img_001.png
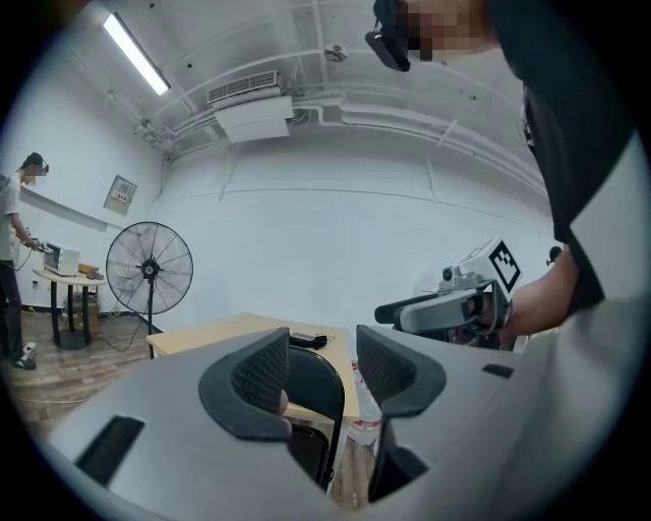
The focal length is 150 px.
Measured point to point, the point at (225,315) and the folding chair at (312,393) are 1.60 meters apart.
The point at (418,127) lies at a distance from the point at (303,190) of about 1.53 meters.
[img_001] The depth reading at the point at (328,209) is 1.66 meters.
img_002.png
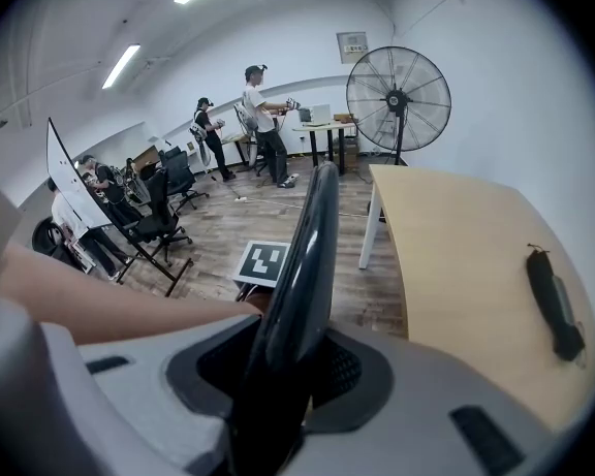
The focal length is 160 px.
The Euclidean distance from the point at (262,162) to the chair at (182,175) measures 1.74 meters.
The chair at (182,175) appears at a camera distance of 2.31 meters.
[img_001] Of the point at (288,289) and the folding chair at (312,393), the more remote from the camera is the point at (288,289).
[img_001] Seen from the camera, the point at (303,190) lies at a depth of 1.73 meters.
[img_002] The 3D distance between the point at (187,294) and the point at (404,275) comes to 1.62 meters.
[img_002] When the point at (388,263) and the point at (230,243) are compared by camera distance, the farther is the point at (230,243).
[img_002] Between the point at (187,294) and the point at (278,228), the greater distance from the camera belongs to the point at (278,228).
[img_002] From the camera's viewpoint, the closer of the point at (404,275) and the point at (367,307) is the point at (404,275).
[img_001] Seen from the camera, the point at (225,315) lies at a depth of 1.53 meters.
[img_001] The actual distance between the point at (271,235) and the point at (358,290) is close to 1.10 meters.
